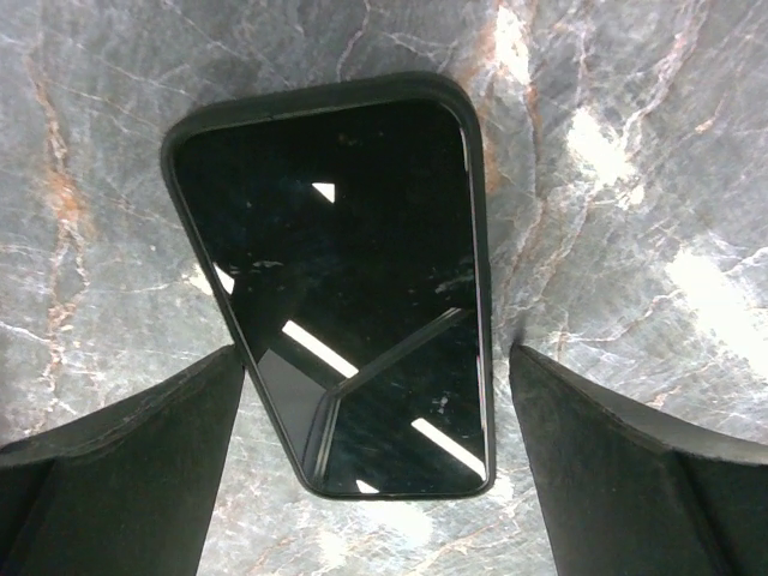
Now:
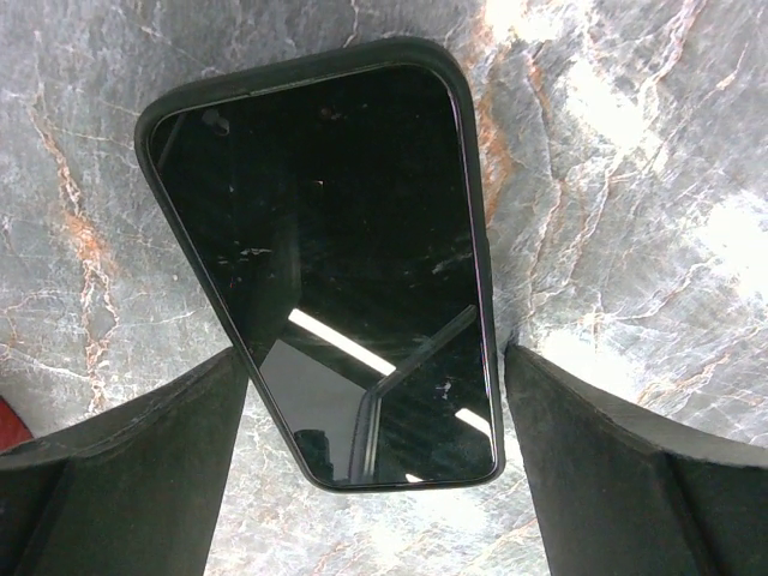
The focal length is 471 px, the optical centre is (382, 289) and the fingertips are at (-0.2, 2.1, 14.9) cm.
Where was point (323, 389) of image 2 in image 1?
[287, 386]
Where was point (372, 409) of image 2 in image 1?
[330, 410]
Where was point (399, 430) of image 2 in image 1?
[354, 433]
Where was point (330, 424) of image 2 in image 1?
[290, 420]
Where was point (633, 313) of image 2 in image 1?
[596, 336]
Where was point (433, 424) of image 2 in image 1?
[390, 430]
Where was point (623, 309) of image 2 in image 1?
[588, 330]
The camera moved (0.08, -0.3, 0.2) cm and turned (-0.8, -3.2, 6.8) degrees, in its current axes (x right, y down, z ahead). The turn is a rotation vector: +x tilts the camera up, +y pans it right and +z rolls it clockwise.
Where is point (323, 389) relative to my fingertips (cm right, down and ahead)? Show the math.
Match in image 1: (287, 386)
Lens distortion: small
Corrected for the turn = (287, 386) rotated by (0.8, 3.2, -6.8) degrees = (326, 387)
Shift in x = 326 − 323 = 3 px, too small to triangulate
Depth ≈ 15.2 cm
Right of the camera = (x − centre x) × depth ÷ focal length = (323 − 382) × 15.2 ÷ 471 = -1.9 cm
Down from the camera = (y − centre y) × depth ÷ focal length = (389 − 289) × 15.2 ÷ 471 = 3.2 cm
Offset = (right, down, depth) − fingertips = (-1.9, 3.2, 15.2) − (-0.2, 2.1, 14.9) = (-1.7, 1.1, 0.3) cm
Would closing now pinch that exact spot? yes
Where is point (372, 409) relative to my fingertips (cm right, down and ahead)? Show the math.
Match in image 1: (330, 410)
Lens distortion: small
Corrected for the turn = (330, 410) rotated by (0.8, 3.2, -6.8) degrees = (371, 406)
Shift in y = 406 − 409 = -3 px, too small to triangulate
Depth ≈ 15.6 cm
Right of the camera = (x − centre x) × depth ÷ focal length = (372 − 382) × 15.6 ÷ 471 = -0.3 cm
Down from the camera = (y − centre y) × depth ÷ focal length = (409 − 289) × 15.6 ÷ 471 = 4.0 cm
Offset = (right, down, depth) − fingertips = (-0.3, 4.0, 15.6) − (-0.2, 2.1, 14.9) = (-0.1, 1.9, 0.7) cm
Would closing now pinch that exact spot? maybe
